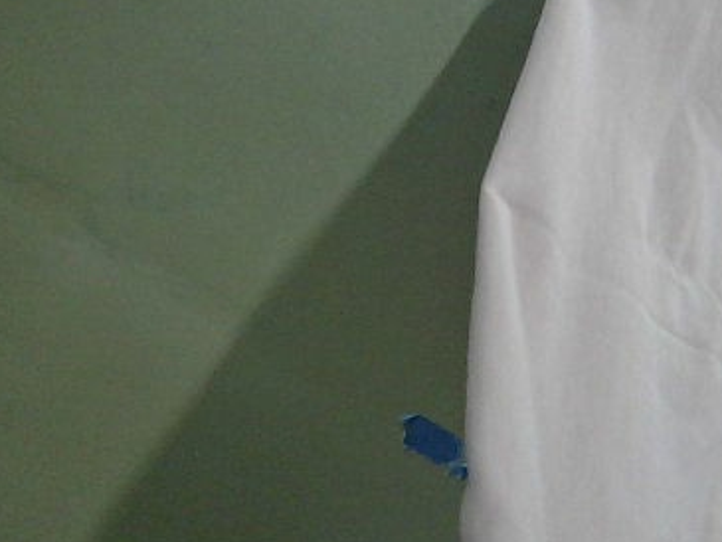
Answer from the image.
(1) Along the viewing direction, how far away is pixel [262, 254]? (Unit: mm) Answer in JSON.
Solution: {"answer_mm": 276}
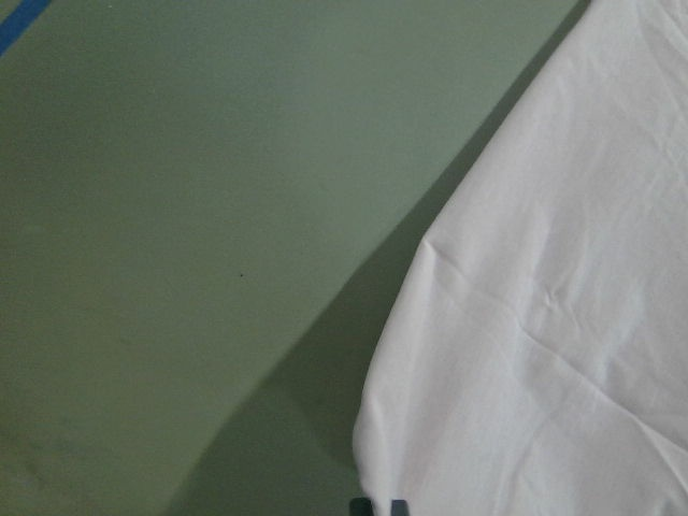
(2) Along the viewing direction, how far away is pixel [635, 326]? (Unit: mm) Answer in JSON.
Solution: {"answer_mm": 224}
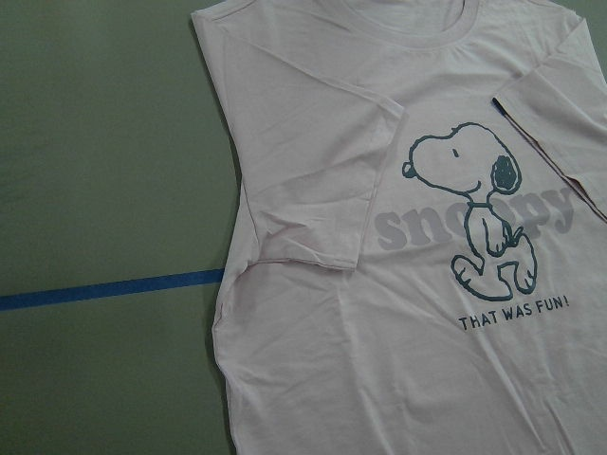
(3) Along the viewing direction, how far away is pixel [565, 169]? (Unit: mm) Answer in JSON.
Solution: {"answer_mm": 436}
